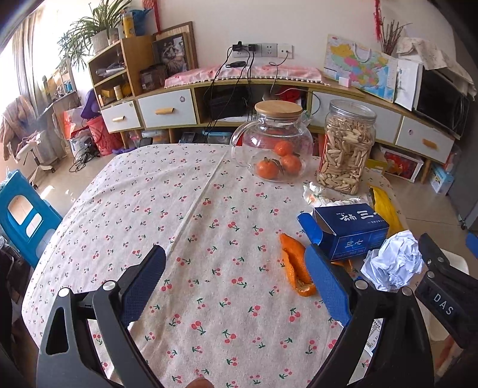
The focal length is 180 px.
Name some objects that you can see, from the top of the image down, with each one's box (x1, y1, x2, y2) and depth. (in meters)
1. picture frame: [152, 33, 191, 77], 0.845 m
2. glass jar: [316, 99, 376, 195], 0.235 m
3. glass jar: [230, 100, 313, 182], 0.299 m
4. crumpled white paper: [303, 182, 365, 207], 0.268 m
5. yellow banana peel: [370, 186, 405, 238], 0.239 m
6. blue cardboard box: [312, 204, 389, 261], 0.177 m
7. orange peel: [279, 233, 316, 297], 0.216 m
8. orange peel: [331, 259, 353, 273], 0.189 m

